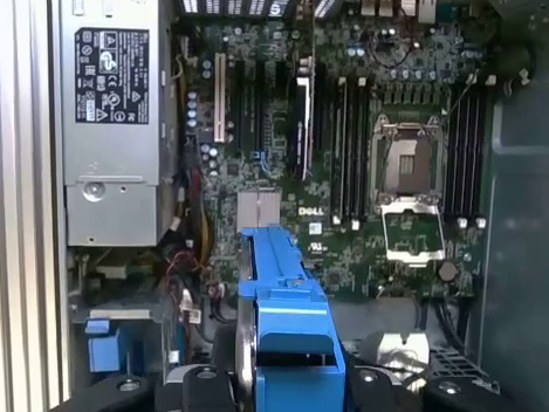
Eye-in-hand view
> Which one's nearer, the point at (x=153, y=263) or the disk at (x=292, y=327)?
The disk at (x=292, y=327) sits closer.
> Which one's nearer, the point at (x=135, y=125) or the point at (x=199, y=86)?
The point at (x=135, y=125) sits closer.
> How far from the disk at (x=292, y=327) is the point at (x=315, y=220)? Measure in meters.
~0.381m
